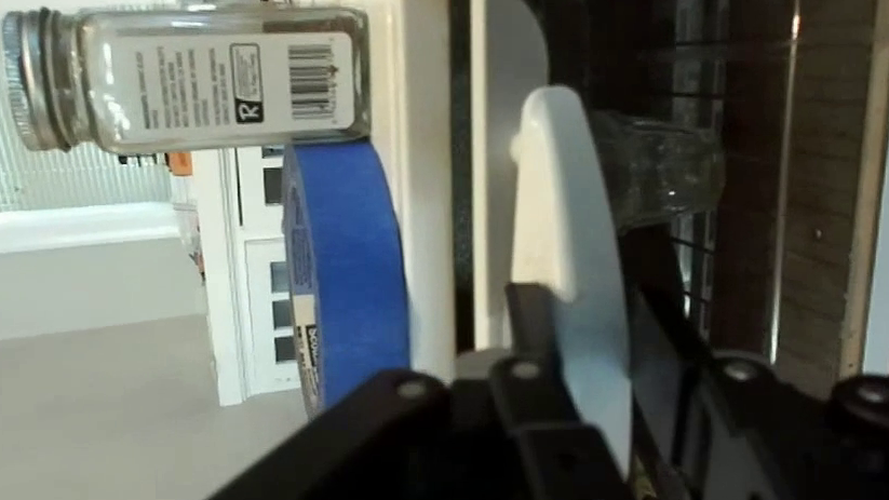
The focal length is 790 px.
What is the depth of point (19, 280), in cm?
227.4
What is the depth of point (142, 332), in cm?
242.0
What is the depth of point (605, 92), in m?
0.432
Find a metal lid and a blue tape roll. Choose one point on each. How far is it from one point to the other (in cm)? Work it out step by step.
Metal lid: at (24, 23), depth ≈ 22.6 cm
Blue tape roll: at (350, 309), depth ≈ 23.2 cm
Offset across the image ≈ 12.4 cm
Depth offset = 23.2 - 22.6 = 0.6 cm
Distance = sqrt(offset across the image^2 + depth offset^2) = sqrt(12.4^2 + 0.6^2) = 12.4 cm
